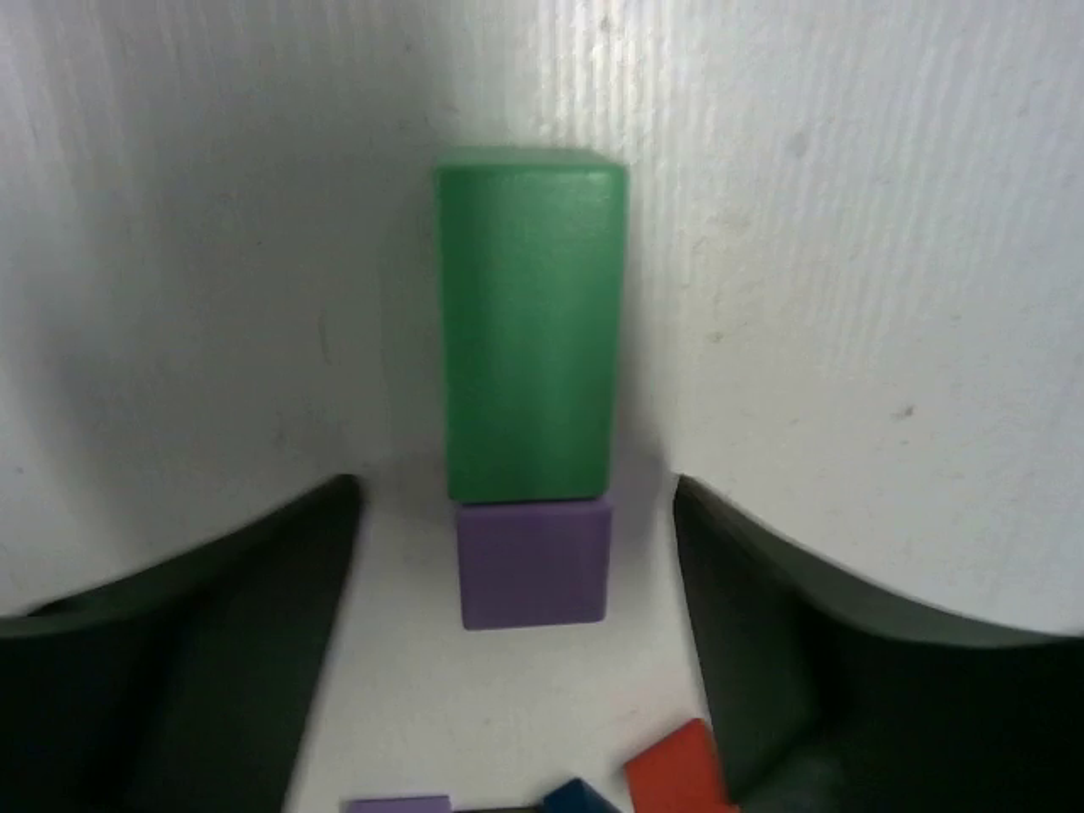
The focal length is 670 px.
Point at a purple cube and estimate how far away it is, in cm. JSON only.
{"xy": [532, 558], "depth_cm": 12.7}
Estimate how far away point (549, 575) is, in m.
0.129
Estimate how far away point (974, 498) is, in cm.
17.2
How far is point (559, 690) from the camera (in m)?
0.185
